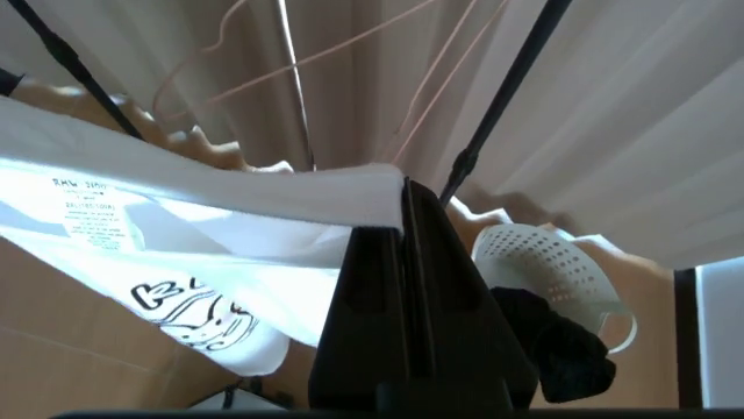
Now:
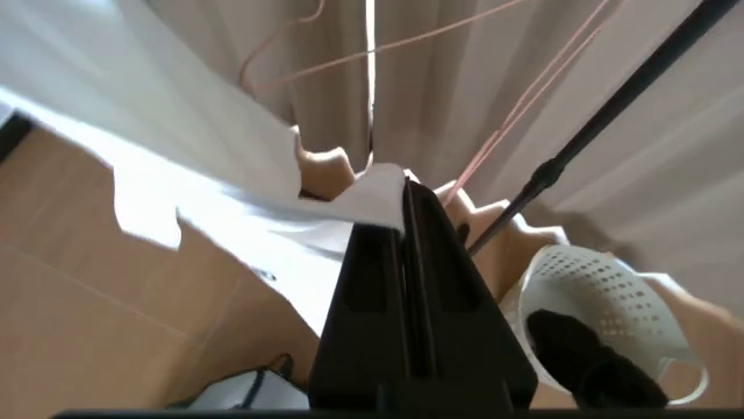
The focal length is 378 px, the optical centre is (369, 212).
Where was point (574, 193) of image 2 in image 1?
[510, 176]
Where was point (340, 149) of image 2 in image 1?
[284, 162]
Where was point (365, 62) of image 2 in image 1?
[292, 75]
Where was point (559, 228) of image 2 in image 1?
[502, 210]
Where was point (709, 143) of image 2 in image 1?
[606, 116]
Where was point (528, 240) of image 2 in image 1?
[474, 225]
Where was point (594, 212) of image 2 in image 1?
[528, 190]
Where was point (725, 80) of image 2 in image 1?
[605, 61]
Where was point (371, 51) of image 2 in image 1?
[294, 65]
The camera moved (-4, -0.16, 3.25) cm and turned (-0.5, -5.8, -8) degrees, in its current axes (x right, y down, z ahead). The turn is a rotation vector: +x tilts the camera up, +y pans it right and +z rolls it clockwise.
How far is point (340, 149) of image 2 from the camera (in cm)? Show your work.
Match in image 1: (284, 162)
Lens distortion: small
With the camera's turn undone = (284, 162) rotated by (0.5, 5.8, 8) degrees = (331, 151)
Shift in x = 331 − 340 = -9 px, too small to triangulate
Depth ≈ 141.4 cm
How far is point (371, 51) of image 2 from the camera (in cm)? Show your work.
Match in image 1: (294, 65)
Lens distortion: small
With the camera's turn undone = (294, 65) rotated by (0.5, 5.8, 8) degrees = (354, 57)
Shift in x = 354 − 371 = -17 px
Pixels from centre = 354 − 369 = -15 px
Depth = (focal length × move right − pixels from centre × move ahead) / shift = (378 × (-4) − (-15) × 3.25) / (-17) = (-1512 − (-48.75)) / (-17) = -1463.25 / (-17) = 86.1 cm
